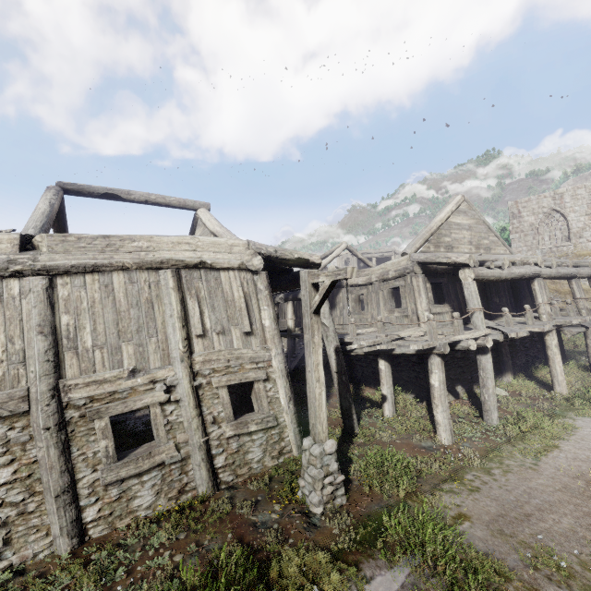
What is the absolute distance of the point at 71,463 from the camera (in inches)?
216

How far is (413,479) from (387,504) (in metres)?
1.11

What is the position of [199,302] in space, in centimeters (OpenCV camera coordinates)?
(-234, 17, 724)

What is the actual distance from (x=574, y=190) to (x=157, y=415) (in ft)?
104

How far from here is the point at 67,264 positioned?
5.91m

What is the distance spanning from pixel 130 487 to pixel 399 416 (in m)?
7.85

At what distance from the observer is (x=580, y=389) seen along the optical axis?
39.9ft

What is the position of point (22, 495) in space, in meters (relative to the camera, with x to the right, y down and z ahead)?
(-4.71, 3.45, 5.11)

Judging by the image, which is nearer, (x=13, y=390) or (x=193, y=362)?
(x=13, y=390)

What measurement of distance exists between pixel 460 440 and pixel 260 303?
6.81 meters

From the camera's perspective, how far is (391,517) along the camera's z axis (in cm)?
511

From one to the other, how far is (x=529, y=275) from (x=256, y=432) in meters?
11.9

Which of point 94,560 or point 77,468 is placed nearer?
point 94,560

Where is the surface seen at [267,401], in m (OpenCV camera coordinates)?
(-0.74, 2.77, 7.74)

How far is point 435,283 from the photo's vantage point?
12.9 metres

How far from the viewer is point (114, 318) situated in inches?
245

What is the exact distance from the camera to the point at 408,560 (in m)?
4.46

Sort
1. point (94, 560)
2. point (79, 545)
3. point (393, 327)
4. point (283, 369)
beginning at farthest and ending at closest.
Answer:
1. point (393, 327)
2. point (283, 369)
3. point (79, 545)
4. point (94, 560)

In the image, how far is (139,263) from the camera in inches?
259

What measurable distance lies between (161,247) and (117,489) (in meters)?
5.08

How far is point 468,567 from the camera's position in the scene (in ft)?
14.0

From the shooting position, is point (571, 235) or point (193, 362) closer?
point (193, 362)

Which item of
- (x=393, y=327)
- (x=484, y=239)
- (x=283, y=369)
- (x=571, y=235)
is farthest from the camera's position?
(x=571, y=235)
